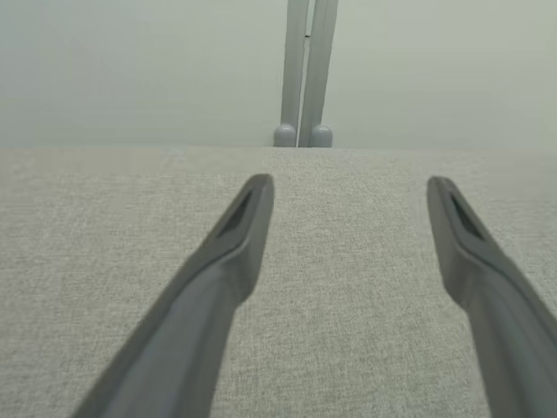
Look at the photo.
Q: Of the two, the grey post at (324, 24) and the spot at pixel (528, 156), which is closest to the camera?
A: Looks like the spot at pixel (528, 156).
